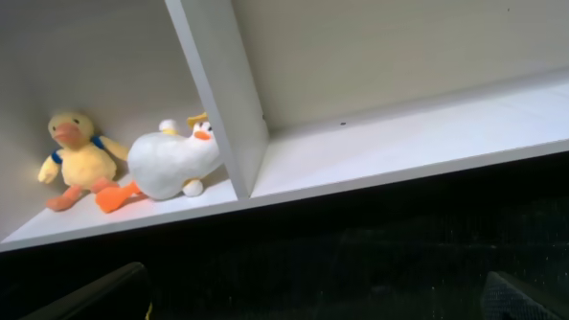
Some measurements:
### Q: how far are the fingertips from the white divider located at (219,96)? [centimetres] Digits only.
22.7

